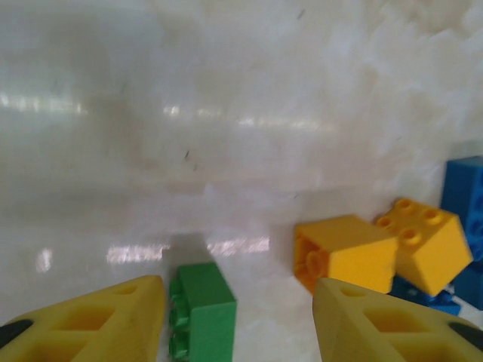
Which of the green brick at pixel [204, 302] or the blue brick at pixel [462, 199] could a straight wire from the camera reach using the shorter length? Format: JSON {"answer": "the green brick"}
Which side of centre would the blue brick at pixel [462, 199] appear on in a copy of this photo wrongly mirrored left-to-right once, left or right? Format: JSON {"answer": "left"}
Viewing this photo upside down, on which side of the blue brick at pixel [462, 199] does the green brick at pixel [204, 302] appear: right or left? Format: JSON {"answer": "right"}
